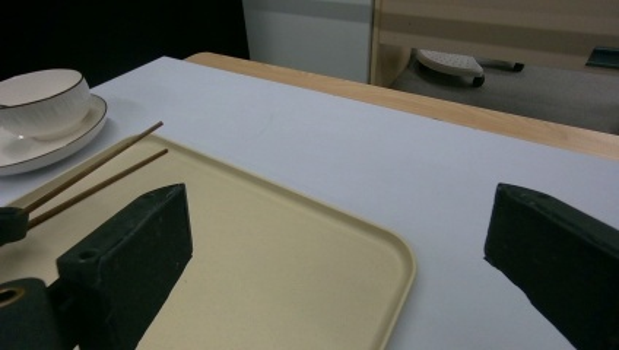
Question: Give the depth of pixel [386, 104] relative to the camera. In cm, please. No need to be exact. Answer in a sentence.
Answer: From the viewpoint of this photo, pixel [386, 104] is 49 cm away.

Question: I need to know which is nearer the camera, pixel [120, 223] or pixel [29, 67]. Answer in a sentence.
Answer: For pixel [120, 223] versus pixel [29, 67], closer to the camera is pixel [120, 223].

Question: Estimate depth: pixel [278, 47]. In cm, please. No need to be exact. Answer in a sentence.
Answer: The z-distance from the camera to pixel [278, 47] is 161 cm.

